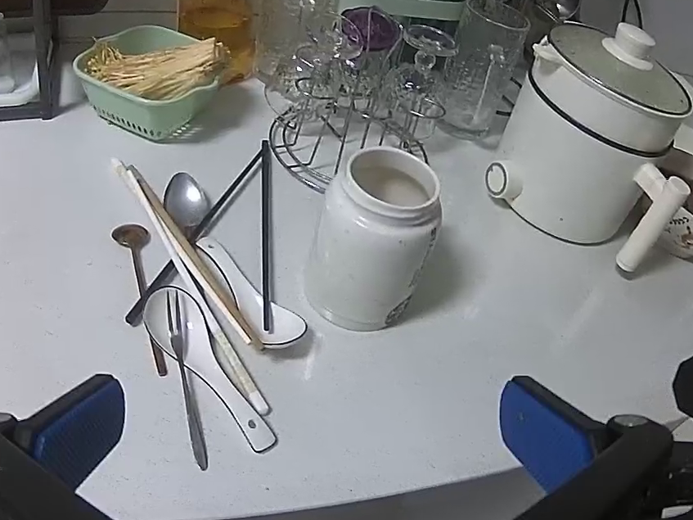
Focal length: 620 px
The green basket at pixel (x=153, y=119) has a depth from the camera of 566 millimetres.
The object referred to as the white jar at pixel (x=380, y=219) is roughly 140 millimetres long.
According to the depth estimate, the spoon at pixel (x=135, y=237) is 504 millimetres from the camera.
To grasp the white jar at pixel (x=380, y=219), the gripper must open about 80 millimetres.
